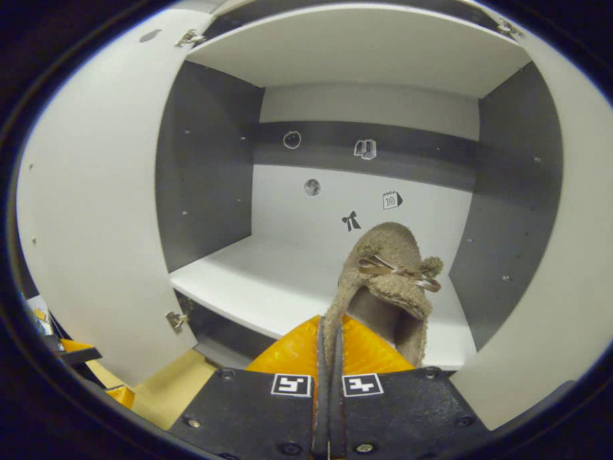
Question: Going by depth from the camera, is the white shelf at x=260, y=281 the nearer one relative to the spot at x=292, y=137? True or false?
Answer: true

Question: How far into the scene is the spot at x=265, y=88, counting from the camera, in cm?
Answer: 43.6 cm

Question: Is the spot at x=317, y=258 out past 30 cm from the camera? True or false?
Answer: true

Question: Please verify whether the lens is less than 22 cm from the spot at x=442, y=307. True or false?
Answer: false

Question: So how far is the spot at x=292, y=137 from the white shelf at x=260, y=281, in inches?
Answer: 14.0 in

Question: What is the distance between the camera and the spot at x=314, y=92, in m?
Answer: 0.401 m

